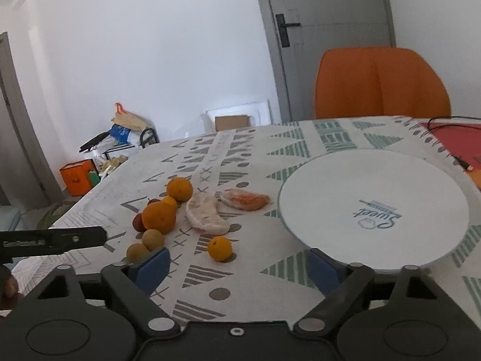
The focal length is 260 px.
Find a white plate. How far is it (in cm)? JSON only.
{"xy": [373, 203], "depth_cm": 27.0}
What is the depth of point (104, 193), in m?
0.466
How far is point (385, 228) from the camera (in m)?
0.232
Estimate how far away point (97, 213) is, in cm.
39.7
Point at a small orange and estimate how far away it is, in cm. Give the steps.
Pixel: (220, 248)
Edges: (216, 236), (224, 262)
Apparent size = sqrt((224 - 216)^2 + (262 - 236)^2) = 27 px
True size: about 2.7 cm
Depth = focal length * true size / apparent size = 260 * 2.7 / 27 = 26.0 cm
